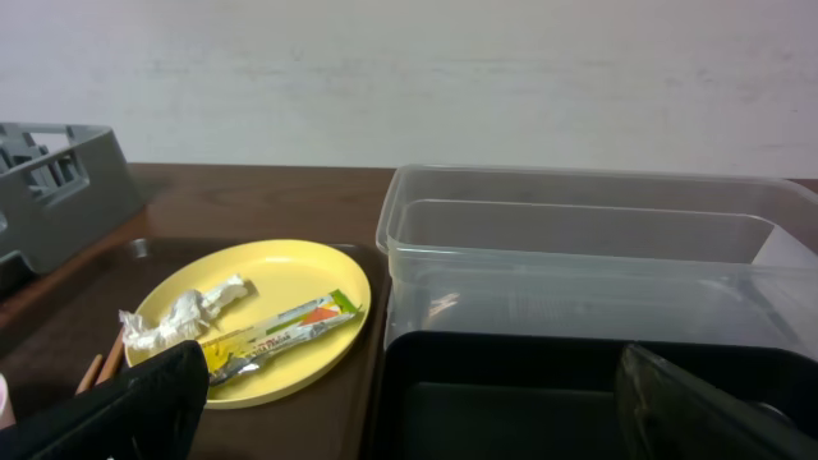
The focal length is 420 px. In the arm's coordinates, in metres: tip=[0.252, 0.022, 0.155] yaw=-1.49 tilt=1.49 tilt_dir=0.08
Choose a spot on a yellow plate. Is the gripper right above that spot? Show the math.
Yellow plate: at (294, 268)
Where the gripper would land: below the image
Error right in the image: about -0.115 m
Error up in the image: about 0.260 m
Image right, in the arm's axes = (cos(yaw), sin(yaw)) = (cos(-1.49), sin(-1.49)) = (0.081, -0.997)
Image up, in the arm's axes = (-sin(yaw), cos(yaw)) = (0.997, 0.081)
Move = error right * image right + error up * image up = -0.115 * (0.081, -0.997) + 0.260 * (0.997, 0.081) = (0.250, 0.136) m
Goal = tip + move = (0.252, 0.022) + (0.250, 0.136) = (0.502, 0.158) m
Distance to move = sqrt(0.250^2 + 0.136^2) = 0.285 m
Lined up (within 0.02 m)? 0.285 >= 0.02, so no
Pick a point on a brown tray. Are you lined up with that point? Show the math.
Brown tray: at (308, 426)
Where the gripper would land: below the image
Error right in the image: about -0.072 m
Error up in the image: about 0.103 m
Image right, in the arm's axes = (cos(yaw), sin(yaw)) = (cos(-1.49), sin(-1.49)) = (0.081, -0.997)
Image up, in the arm's axes = (-sin(yaw), cos(yaw)) = (0.997, 0.081)
Move = error right * image right + error up * image up = -0.072 * (0.081, -0.997) + 0.103 * (0.997, 0.081) = (0.097, 0.080) m
Goal = tip + move = (0.252, 0.022) + (0.097, 0.080) = (0.349, 0.102) m
Distance to move = sqrt(0.097^2 + 0.080^2) = 0.126 m
Lined up (within 0.02 m)? 0.126 >= 0.02, so no
